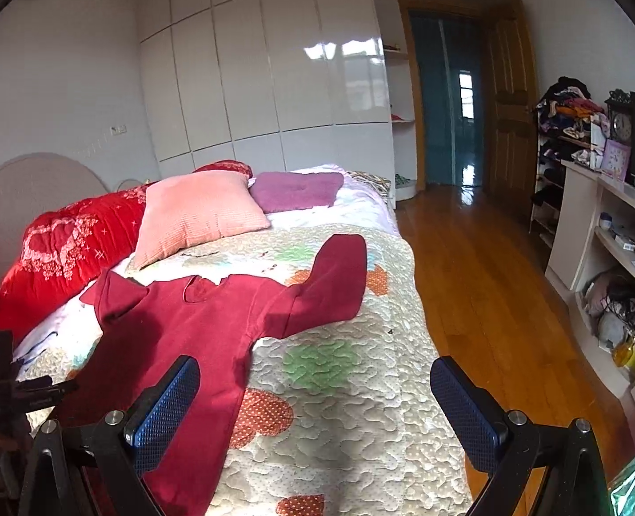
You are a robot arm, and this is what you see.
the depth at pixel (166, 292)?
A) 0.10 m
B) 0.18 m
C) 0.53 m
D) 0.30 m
C) 0.53 m
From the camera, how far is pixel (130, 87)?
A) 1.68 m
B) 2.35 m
A) 1.68 m
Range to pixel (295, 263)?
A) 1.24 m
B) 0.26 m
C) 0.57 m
C) 0.57 m
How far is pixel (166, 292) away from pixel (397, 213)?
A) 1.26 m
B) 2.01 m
B) 2.01 m
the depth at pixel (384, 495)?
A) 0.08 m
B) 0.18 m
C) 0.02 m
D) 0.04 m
B) 0.18 m
